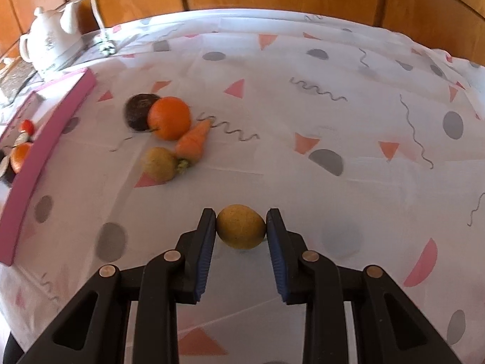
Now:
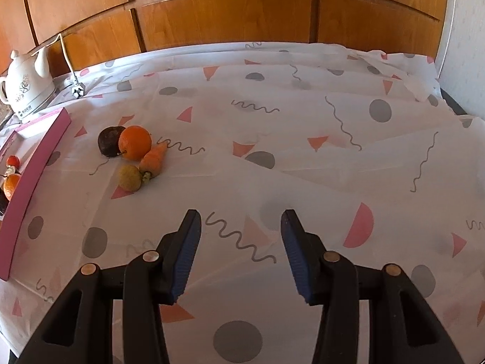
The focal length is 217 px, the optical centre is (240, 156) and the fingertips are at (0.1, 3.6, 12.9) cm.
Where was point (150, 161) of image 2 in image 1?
[188, 147]
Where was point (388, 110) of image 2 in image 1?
[461, 126]
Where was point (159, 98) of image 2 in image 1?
[202, 64]
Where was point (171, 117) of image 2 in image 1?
[217, 89]
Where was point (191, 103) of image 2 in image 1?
[242, 75]
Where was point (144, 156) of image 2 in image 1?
[181, 138]
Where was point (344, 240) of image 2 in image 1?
[406, 277]
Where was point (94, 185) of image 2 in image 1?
[115, 166]
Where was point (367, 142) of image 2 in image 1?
[438, 160]
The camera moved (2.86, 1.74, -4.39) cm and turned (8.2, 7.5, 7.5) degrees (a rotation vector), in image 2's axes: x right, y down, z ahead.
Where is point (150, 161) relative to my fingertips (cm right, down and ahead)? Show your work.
Same point in image 1: (188, 147)
Lens distortion: small
Without the rotation = (188, 147) rotated by (-8.2, -7.5, -7.5) degrees = (158, 188)
Shift in y = 188 - 161 = 27 px
Pixels from centre = 188 - 156 = 32 px
Depth = (focal length × move down - pixels from centre × move ahead) / shift = (217 × 1.74 - 32 × (-4.39)) / 27 = (377.58 - (-140.48)) / 27 = 518.06 / 27 = 19.2 cm
Right of the camera ≈ -8.5 cm
Down from the camera ≈ 0.5 cm
Offset = (right, down, depth) - fingertips = (-8.5, 0.5, 19.2) - (0.1, 3.6, 12.9) = (-8.6, -3.1, 6.3) cm
Between the fingers? no
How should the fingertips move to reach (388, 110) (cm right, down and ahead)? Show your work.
Same point in image 1: (461, 126)
Lens distortion: too large to triangulate
Estimated depth ≈ 21.6 cm
Right of the camera ≈ 18.1 cm
Down from the camera ≈ -5.7 cm
Offset = (right, down, depth) - fingertips = (18.1, -5.7, 21.6) - (0.1, 3.6, 12.9) = (18.0, -9.3, 8.7) cm
Between the fingers? no
